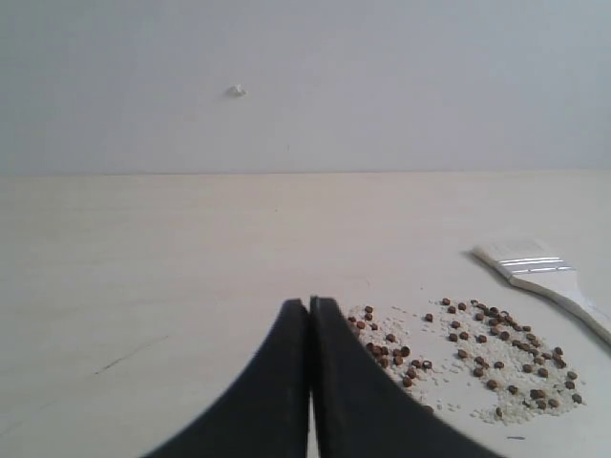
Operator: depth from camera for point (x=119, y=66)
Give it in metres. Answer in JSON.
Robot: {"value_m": 0.612}
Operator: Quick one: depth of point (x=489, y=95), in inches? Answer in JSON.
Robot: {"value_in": 32.0}
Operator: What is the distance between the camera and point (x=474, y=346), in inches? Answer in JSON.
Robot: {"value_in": 17.1}
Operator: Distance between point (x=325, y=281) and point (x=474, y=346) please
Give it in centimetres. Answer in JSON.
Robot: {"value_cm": 15.8}
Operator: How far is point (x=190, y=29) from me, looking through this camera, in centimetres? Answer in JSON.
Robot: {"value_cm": 61.7}
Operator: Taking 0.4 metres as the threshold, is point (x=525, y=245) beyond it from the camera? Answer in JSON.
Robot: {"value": true}
